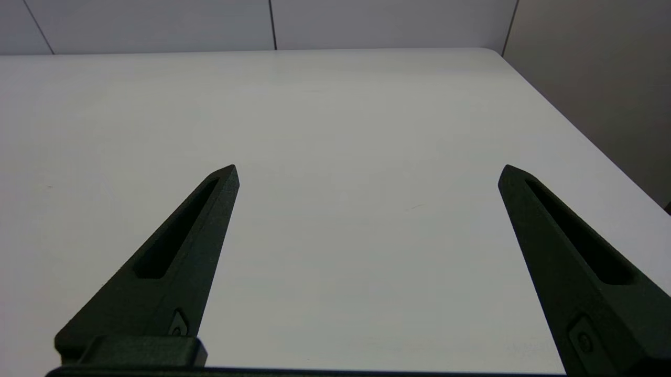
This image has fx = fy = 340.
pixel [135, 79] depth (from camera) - 55.9 cm
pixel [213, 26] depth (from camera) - 60.9 cm
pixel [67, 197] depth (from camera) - 35.1 cm
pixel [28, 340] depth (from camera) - 24.7 cm
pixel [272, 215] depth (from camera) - 32.0 cm
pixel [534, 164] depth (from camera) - 36.2 cm
